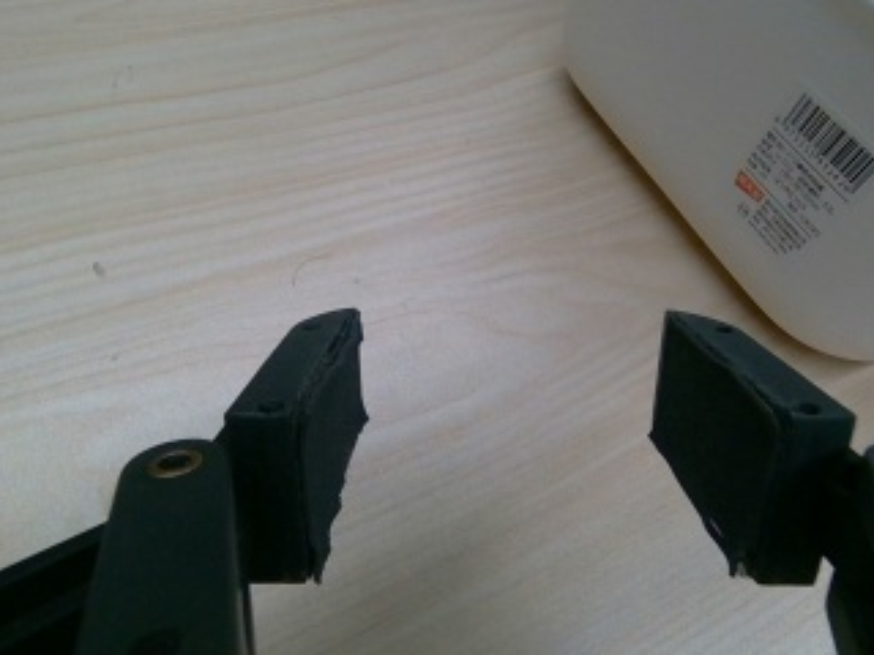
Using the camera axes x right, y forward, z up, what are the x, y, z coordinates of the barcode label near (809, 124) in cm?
(8.1, 13.6, 4.7)
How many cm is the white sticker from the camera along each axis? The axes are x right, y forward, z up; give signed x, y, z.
(8.3, 14.0, 3.7)
